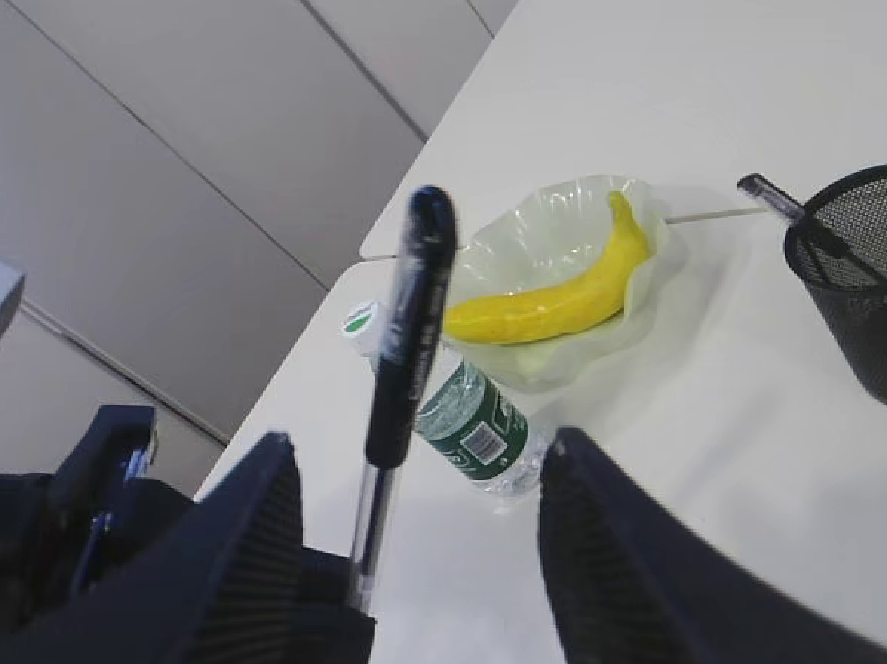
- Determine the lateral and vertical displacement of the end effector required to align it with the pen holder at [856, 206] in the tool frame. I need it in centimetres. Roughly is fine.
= 23 right / 4 down
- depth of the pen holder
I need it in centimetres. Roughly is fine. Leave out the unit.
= 38
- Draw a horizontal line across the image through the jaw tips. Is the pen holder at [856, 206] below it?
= no
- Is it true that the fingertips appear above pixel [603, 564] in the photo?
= yes
